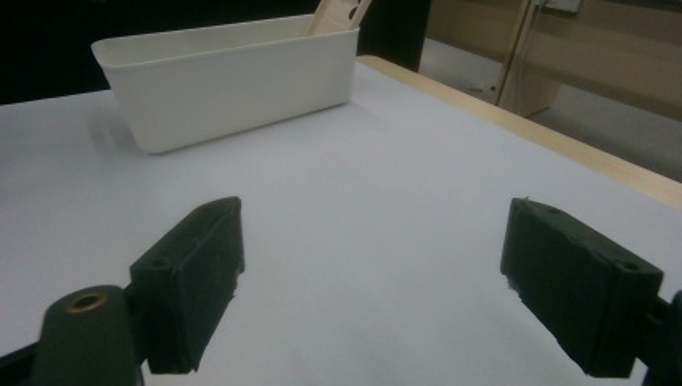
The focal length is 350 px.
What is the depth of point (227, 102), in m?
0.36
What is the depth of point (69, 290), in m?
0.23
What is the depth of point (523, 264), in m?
0.09
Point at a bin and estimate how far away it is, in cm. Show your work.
Location: (234, 76)
Edges: (117, 98), (356, 56)
Apparent size = √((356 − 117)² + (98 − 56)²) = 243 px
Real size ≈ 26.0 cm
Depth = focal length × real size ÷ apparent size = 350 × 26.0 ÷ 243 = 37.4 cm
